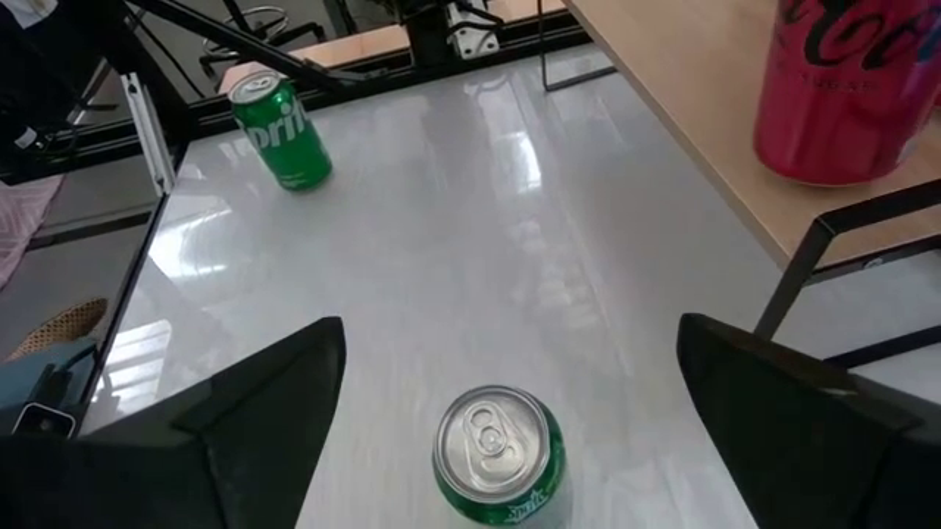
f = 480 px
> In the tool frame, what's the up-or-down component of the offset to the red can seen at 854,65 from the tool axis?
up 64 millimeters
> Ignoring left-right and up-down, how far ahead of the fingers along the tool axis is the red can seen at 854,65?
roughly 109 millimeters
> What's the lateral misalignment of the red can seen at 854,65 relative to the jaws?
right 144 millimeters
